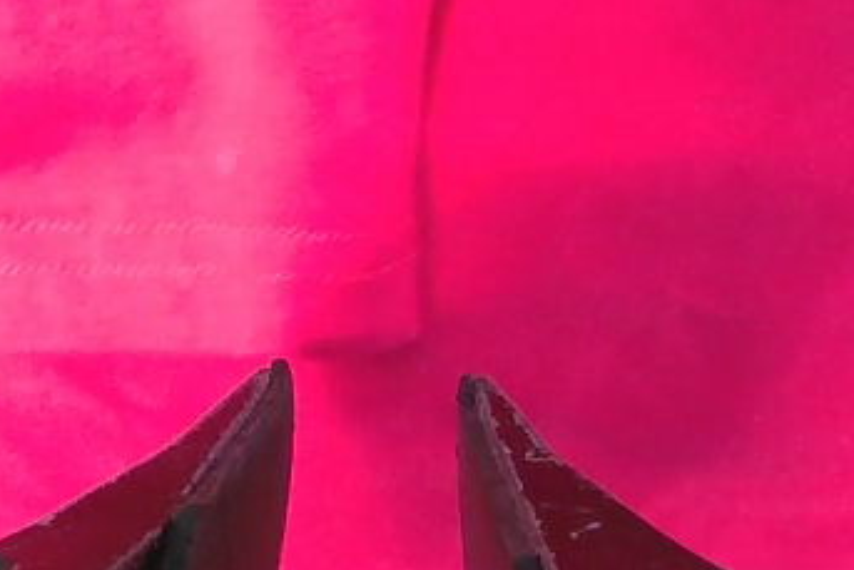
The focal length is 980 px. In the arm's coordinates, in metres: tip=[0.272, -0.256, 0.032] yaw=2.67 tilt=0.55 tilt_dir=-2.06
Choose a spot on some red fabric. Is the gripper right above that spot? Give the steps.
Red fabric: at (695, 60)
Spot straight below the gripper: (376, 358)
Offset right in the picture ≈ 0.048 m
Offset up in the picture ≈ 0.049 m
Picture right, in the arm's axes = (cos(yaw), sin(yaw)) = (cos(2.67), sin(2.67)) = (-0.891, 0.454)
Picture up, in the arm's axes = (-sin(yaw), cos(yaw)) = (-0.454, -0.891)
Move = offset right × picture right + offset up × picture up = 0.048 × (-0.891, 0.454) + 0.049 × (-0.454, -0.891) = (-0.065, -0.022) m
New position = tip + move = (0.272, -0.256) + (-0.065, -0.022) = (0.207, -0.278) m
Length of the move = √((-0.065)² + (-0.022)²) = 0.069 m
Lined up (within 0.02 m)? 0.069 ≥ 0.02, so no
